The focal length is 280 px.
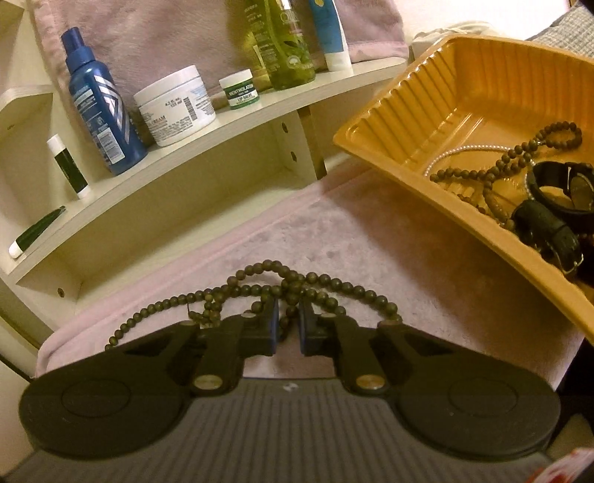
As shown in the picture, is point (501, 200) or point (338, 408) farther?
point (501, 200)

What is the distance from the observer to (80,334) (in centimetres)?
19.6

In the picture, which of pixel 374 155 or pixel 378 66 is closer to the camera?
pixel 374 155

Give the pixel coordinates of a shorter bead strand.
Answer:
[520, 156]

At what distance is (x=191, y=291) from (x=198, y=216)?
122 mm

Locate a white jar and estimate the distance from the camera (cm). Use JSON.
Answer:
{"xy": [175, 108], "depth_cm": 18.9}

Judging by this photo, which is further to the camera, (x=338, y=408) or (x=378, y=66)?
(x=378, y=66)

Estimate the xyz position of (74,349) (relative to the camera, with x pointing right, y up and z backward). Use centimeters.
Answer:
(-20.0, -10.6, -18.2)

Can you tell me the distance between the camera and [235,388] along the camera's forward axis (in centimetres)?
5.7

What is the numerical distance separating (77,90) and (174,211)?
0.17 metres

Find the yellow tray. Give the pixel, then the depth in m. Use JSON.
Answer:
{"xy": [427, 108], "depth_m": 0.226}

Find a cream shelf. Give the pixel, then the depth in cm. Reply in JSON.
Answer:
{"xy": [186, 156], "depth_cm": 19.3}

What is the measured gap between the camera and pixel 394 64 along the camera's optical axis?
229mm

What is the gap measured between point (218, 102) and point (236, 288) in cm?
17.7

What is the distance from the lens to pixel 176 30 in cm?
19.2

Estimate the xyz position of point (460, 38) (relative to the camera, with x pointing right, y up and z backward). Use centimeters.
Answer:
(17.4, 20.1, -18.9)

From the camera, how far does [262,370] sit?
13.7 centimetres

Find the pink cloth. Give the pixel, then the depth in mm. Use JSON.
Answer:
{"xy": [371, 230], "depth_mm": 194}

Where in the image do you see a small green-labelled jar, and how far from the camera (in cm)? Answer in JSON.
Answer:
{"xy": [243, 89], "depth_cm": 22.0}

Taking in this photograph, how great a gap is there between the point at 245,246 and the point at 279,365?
0.11 meters

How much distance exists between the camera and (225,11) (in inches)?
7.90

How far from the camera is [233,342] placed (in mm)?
79

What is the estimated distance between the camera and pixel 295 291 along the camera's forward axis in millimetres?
161
